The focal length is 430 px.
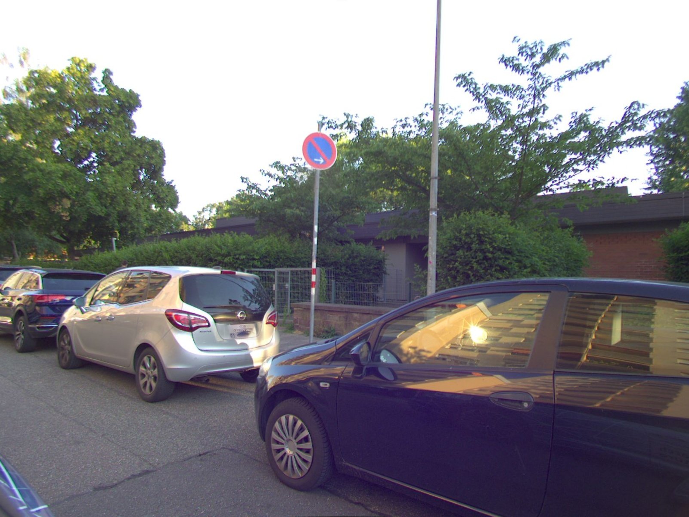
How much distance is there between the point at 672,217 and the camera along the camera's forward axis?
13774mm

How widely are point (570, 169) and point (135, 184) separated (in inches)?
943

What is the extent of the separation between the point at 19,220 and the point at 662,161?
2143 inches

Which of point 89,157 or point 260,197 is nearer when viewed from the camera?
point 260,197

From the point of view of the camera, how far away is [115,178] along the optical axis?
21435mm

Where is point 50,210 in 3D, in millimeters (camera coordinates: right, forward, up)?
(-15520, 22681, 2462)

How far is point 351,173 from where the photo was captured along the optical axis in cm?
1095

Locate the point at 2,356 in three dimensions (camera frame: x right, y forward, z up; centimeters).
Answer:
(-604, 759, -167)

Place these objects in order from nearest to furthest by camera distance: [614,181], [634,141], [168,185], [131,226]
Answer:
[634,141] < [614,181] < [131,226] < [168,185]

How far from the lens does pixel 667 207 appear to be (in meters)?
13.4

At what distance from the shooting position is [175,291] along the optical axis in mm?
4993

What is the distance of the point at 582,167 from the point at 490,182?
208cm

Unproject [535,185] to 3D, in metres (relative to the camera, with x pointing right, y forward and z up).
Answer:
(4.50, 10.13, 1.69)

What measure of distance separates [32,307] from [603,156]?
1211 cm

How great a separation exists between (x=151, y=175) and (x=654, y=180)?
44.6 meters

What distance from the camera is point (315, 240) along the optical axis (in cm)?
1559

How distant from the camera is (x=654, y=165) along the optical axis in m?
41.3

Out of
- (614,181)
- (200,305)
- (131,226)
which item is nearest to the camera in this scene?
(200,305)

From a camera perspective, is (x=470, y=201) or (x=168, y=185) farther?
(x=168, y=185)

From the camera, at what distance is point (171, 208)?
1097 inches

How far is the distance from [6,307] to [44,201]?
1464cm

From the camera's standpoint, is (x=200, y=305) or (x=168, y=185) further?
(x=168, y=185)

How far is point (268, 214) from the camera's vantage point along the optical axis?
15.7 meters
